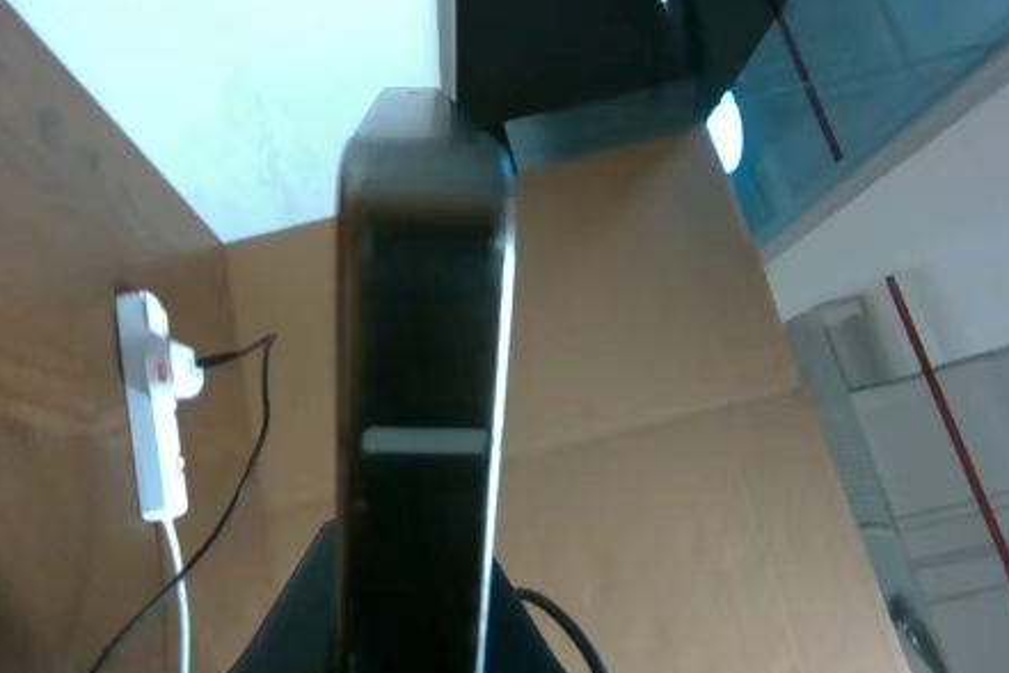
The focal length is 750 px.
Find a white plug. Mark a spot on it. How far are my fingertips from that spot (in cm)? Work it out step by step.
Where the fingertips would meet: at (396, 559), depth ≈ 9.5 cm
White plug: at (161, 371), depth ≈ 65.1 cm
Forward = object depth − fingertip depth = 65.1 − 9.5 = 55.6 cm
Right of the fingertips ≈ -21.2 cm
Down from the fingertips ≈ 3.3 cm
Distance = √(forward² + right² + down²) = √(55.6² + (-21.2)² + 3.3²) = 59.6 cm
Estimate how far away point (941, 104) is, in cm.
146.3
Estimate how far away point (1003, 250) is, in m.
2.242
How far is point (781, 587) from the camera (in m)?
0.960
